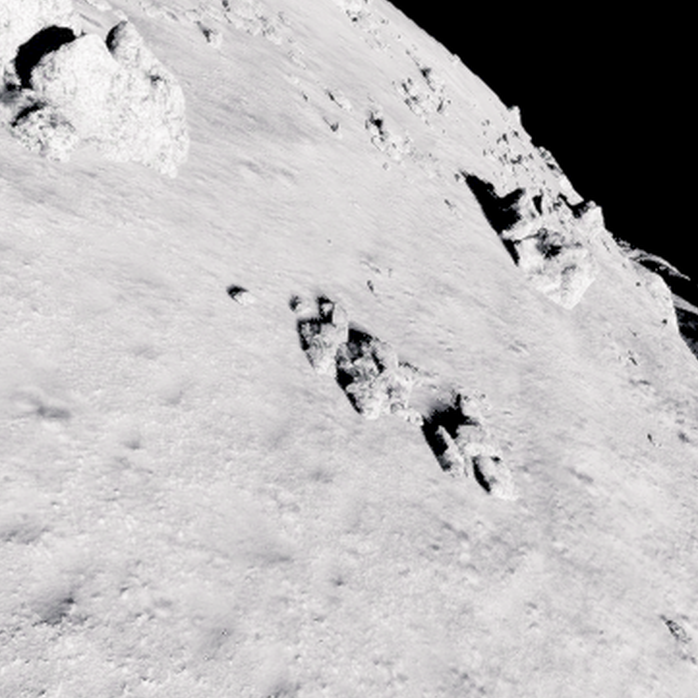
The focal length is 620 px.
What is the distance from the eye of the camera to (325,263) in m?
18.3

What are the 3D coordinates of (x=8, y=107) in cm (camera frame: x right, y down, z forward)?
(-748, -532, 1264)

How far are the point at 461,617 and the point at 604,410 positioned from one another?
16288 mm

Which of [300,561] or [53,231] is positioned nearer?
[300,561]

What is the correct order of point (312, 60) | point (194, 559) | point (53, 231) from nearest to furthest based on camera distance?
point (194, 559)
point (53, 231)
point (312, 60)

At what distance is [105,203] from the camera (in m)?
13.2

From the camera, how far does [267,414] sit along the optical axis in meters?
12.4

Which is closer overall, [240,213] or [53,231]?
[53,231]

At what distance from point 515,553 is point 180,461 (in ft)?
28.6

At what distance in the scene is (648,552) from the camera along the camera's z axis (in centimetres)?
2010

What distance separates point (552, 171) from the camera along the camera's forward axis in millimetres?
70585

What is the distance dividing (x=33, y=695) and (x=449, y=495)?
32.4 feet

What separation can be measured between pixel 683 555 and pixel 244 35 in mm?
25377

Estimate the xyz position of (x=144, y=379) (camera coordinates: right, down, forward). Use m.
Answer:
(-3.70, 0.52, 10.83)

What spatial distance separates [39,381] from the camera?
9347mm

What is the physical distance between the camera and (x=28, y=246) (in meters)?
10.9

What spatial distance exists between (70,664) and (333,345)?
944 centimetres

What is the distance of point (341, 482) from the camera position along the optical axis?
12.6m

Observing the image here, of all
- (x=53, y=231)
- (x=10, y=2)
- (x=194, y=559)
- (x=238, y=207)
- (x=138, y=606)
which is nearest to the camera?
(x=138, y=606)

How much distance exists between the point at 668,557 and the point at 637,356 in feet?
56.7

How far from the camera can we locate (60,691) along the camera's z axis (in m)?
6.96

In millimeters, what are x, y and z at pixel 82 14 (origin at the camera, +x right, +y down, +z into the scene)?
(-8355, -10472, 18017)

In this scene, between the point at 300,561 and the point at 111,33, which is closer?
the point at 300,561
